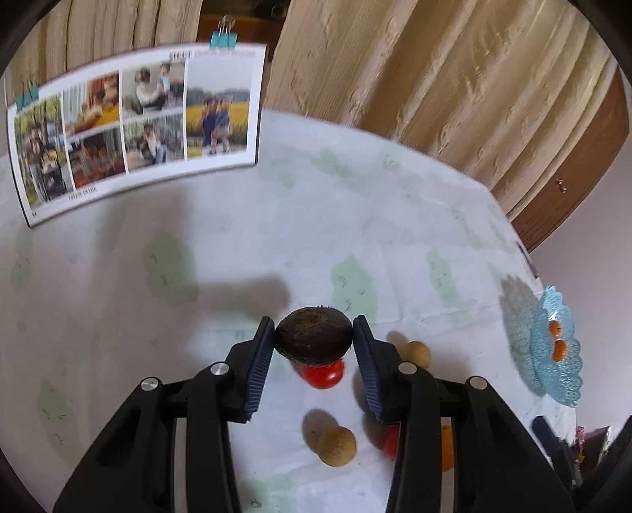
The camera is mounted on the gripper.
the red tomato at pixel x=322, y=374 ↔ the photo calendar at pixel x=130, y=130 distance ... 26.0 cm
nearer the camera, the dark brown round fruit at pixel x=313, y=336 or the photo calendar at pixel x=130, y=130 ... the dark brown round fruit
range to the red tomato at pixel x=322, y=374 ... 14.0 cm
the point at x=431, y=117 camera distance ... 53.9 cm
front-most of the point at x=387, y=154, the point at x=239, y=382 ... the point at x=239, y=382
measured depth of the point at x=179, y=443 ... 9.0 cm
